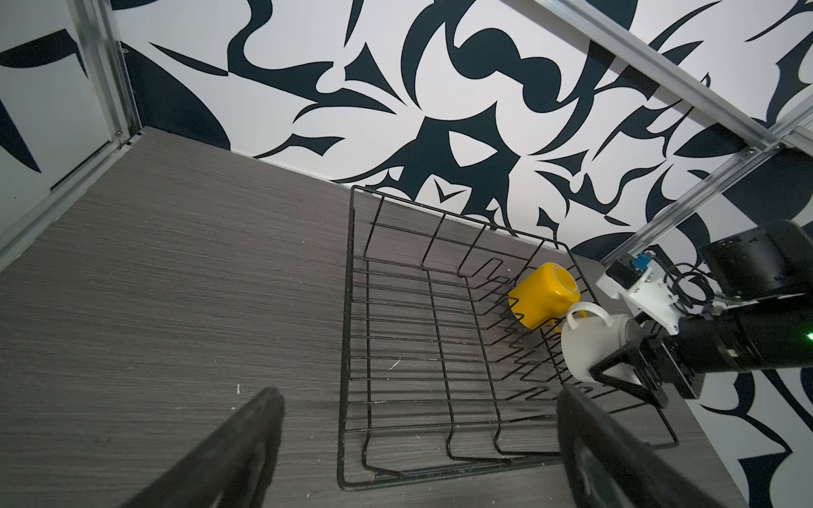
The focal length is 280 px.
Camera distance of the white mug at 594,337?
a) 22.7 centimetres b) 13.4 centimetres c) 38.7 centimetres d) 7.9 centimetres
c)
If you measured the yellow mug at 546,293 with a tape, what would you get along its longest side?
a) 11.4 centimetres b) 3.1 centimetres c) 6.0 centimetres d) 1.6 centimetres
a)
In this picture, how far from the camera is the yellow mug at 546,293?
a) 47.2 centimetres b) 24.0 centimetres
a)
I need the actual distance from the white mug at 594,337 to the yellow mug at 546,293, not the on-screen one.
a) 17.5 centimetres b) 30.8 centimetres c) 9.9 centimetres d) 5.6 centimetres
c)
